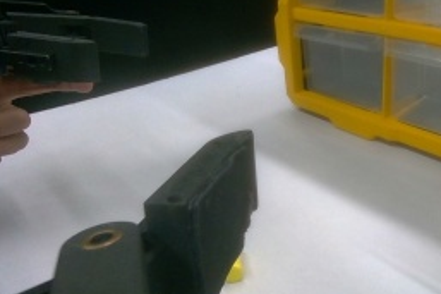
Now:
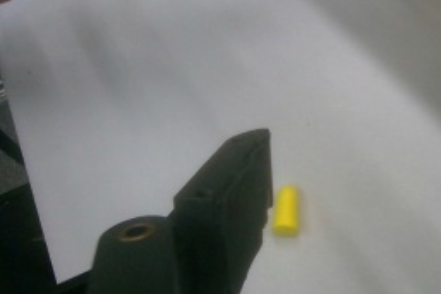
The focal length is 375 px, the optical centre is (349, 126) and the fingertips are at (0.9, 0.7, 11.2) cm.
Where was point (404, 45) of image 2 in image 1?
[313, 159]
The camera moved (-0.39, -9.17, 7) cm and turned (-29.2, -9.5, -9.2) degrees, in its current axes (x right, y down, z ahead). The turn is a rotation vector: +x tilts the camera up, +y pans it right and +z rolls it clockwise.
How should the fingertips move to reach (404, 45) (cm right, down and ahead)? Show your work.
In image 1: (313, 159)
Lens distortion: small
With the camera's turn undone = (313, 159) rotated by (29.2, 9.5, 9.2) degrees = (387, -43)
Parallax in y = -43 - 45 = -88 px
Pixels from centre = -43 - 126 = -169 px
Depth = (focal length · move down - pixels from centre · move ahead) / parallax = (375 · (-9.17) - (-169) · 7) / (-88) = (-3438.75 - (-1183)) / (-88) = -2255.75 / (-88) = 25.6 cm
Right of the camera = (x - centre x) · depth / focal length = (404 - 349) · 25.6 / 375 = 3.8 cm
Down from the camera = (y - centre y) · depth / focal length = (45 - 126) · 25.6 / 375 = -5.5 cm
From the fingertips = (right, down, depth) - fingertips = (3.8, -5.5, 25.6) - (0.9, 0.7, 11.2) = (2.9, -6.2, 14.4) cm
Between the fingers? no
